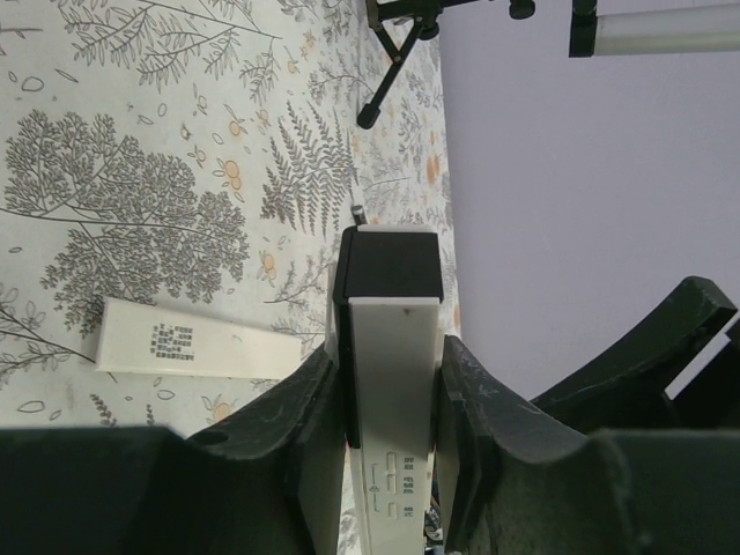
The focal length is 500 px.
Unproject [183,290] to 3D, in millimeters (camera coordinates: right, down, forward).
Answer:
(-89, 6, 243)

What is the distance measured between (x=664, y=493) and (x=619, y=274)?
786mm

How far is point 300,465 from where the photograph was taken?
0.210 feet

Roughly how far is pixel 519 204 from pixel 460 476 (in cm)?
73.9

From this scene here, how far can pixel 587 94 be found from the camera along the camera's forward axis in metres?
0.71

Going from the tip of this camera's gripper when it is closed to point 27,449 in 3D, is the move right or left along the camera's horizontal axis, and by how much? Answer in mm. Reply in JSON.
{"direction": "left", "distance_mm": 32}

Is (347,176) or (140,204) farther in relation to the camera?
(347,176)

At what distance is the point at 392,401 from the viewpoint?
0.12 meters

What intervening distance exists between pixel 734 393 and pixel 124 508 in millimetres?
222

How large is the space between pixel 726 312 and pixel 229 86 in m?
0.27

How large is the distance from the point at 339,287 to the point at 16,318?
0.13 m

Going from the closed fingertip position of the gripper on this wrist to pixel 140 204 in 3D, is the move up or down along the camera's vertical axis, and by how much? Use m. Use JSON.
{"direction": "up", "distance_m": 0.052}

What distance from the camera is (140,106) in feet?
0.74

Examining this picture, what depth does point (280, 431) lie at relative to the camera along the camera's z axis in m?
0.08

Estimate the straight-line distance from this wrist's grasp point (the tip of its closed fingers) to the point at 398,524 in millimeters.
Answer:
56

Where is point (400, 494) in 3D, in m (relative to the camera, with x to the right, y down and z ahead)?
(0.009, 0.062, 0.141)

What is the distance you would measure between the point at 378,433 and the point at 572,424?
11.2 centimetres

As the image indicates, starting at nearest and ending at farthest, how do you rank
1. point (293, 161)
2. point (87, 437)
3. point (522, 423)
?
point (87, 437) → point (522, 423) → point (293, 161)

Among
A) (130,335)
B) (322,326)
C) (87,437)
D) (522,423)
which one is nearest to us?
(87,437)

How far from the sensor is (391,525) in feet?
0.50

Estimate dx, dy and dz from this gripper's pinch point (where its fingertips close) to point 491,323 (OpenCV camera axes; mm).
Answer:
(195, 56, 667)

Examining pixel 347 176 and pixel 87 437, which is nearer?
pixel 87 437

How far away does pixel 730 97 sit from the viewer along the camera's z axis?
642mm

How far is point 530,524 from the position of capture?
0.163 feet

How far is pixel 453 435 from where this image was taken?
91mm

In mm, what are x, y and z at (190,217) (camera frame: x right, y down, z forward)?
(-88, -29, 250)
